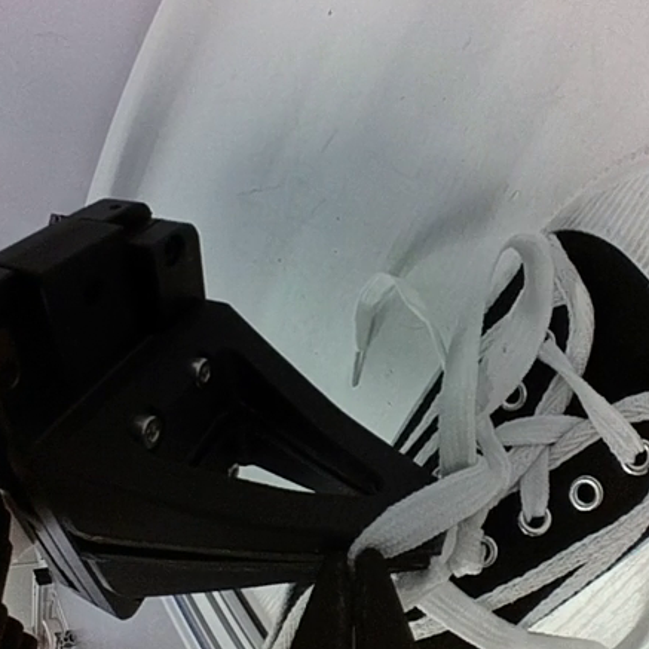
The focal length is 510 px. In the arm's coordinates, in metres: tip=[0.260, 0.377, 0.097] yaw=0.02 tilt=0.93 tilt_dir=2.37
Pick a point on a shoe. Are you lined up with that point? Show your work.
Shoe: pixel (642, 342)
Going straight down, the gripper lands at: (367, 566)
Offset right in the image: about 0.042 m
Offset up in the image: about 0.045 m
Image right, in the arm's axes = (cos(yaw), sin(yaw)) = (cos(0.02), sin(0.02)) = (1.000, 0.020)
Image up, in the arm's axes = (-sin(yaw), cos(yaw)) = (-0.020, 1.000)
Move = offset right * image right + offset up * image up = 0.042 * (1.000, 0.020) + 0.045 * (-0.020, 1.000) = (0.041, 0.046) m
Goal = tip + move = (0.260, 0.377) + (0.041, 0.046) = (0.301, 0.423) m
Distance to move = sqrt(0.041^2 + 0.046^2) = 0.062 m
Lined up (within 0.02 m)? 0.062 >= 0.02, so no
